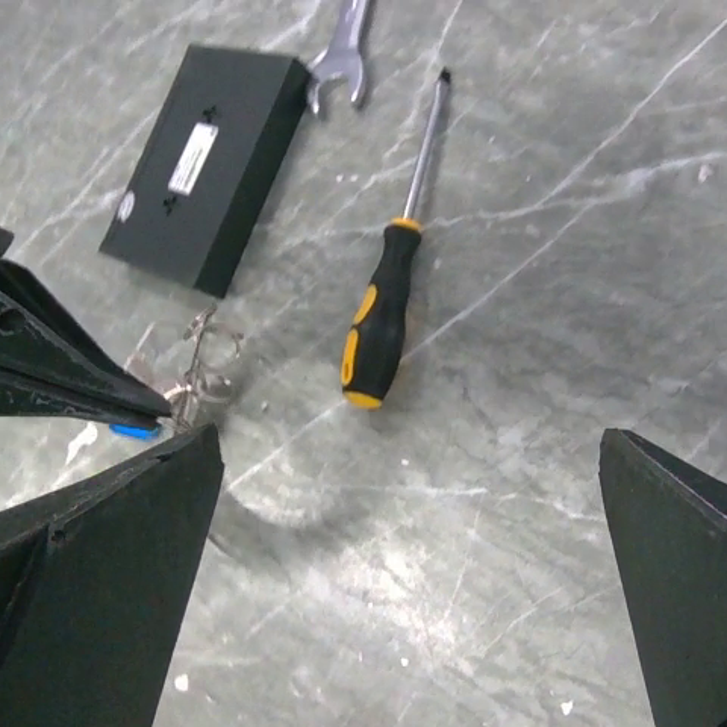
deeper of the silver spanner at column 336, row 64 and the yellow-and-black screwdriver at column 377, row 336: The silver spanner.
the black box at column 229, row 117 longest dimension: 0.155 m.
